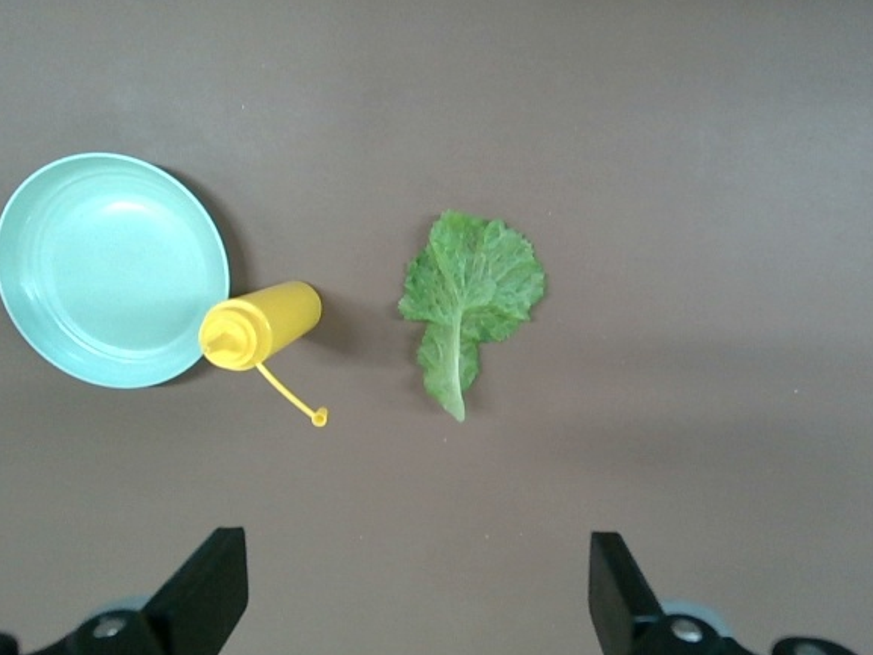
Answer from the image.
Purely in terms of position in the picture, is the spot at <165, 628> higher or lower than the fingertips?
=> In the picture, the spot at <165, 628> appears lower than the fingertips.
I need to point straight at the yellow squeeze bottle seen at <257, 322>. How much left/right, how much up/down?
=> 12cm left and 4cm up.
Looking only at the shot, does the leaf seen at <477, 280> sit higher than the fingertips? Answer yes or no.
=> Yes.
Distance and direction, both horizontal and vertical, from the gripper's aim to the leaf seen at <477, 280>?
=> Move 3cm right and 6cm up to align with the leaf seen at <477, 280>.
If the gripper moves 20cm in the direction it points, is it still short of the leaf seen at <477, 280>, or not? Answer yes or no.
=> yes
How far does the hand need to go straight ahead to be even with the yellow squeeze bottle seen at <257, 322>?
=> Estimated 22cm.
